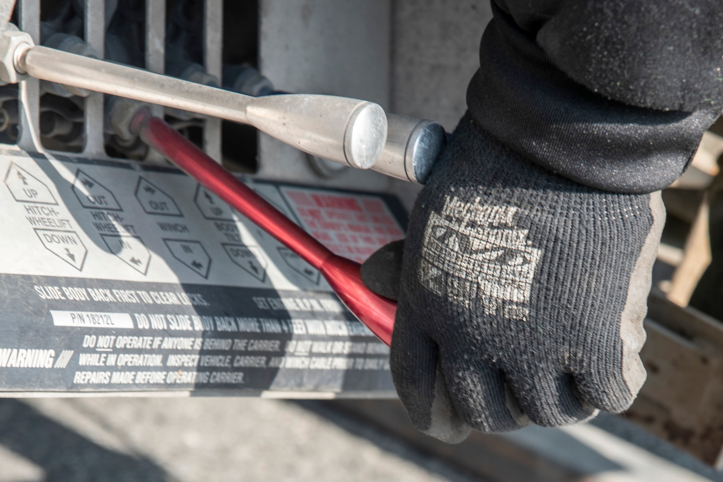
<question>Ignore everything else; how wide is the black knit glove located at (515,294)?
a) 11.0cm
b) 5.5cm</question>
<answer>a</answer>
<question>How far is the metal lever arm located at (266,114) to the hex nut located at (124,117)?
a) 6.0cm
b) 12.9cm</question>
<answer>b</answer>
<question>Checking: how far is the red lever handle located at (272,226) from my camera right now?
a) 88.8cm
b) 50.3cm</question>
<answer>b</answer>
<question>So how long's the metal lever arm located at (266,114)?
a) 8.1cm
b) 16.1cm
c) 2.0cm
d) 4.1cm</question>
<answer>b</answer>
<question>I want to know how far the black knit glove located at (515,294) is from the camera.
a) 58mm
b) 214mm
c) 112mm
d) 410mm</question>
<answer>d</answer>
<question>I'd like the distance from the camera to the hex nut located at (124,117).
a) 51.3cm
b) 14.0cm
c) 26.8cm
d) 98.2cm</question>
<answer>a</answer>
